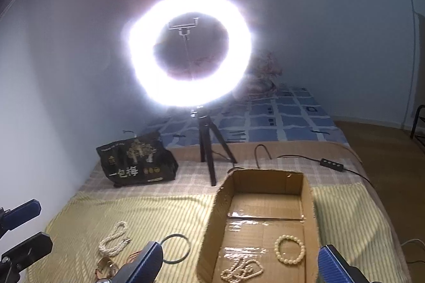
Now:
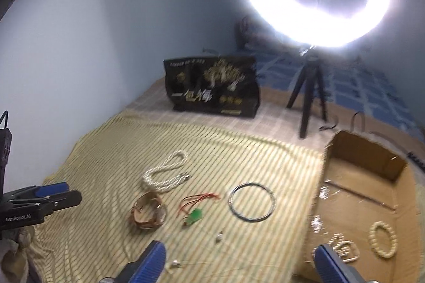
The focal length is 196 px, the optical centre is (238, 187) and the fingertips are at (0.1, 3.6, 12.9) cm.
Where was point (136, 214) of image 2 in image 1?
[98, 274]
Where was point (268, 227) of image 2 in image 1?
[186, 265]
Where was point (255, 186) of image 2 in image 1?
[175, 237]
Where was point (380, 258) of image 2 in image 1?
[289, 265]
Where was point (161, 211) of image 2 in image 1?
[113, 268]
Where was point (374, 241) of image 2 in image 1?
[277, 254]
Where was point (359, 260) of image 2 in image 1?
[265, 273]
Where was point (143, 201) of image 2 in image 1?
[102, 264]
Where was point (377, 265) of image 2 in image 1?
[286, 272]
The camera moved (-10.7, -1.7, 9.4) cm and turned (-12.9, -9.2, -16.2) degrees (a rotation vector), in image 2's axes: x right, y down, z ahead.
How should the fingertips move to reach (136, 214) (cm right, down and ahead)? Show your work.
In image 1: (98, 274)
Lens distortion: too large to triangulate
Depth ≈ 28.0 cm
Right of the camera ≈ -16.3 cm
Down from the camera ≈ 4.3 cm
From the fingertips = (right, down, depth) − fingertips = (-16.3, 4.3, 28.0) − (0.1, 3.6, 12.9) = (-16.4, 0.7, 15.1) cm
Would the fingertips close on that exact spot? no
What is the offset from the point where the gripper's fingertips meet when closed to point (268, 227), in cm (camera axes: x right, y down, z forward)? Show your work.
In image 1: (186, 265)
Lens distortion: too large to triangulate
Depth ≈ 27.2 cm
Right of the camera ≈ 4.2 cm
Down from the camera ≈ 5.7 cm
From the fingertips = (right, down, depth) − fingertips = (4.2, 5.7, 27.2) − (0.1, 3.6, 12.9) = (4.1, 2.1, 14.3) cm
Would the fingertips close on that exact spot? no
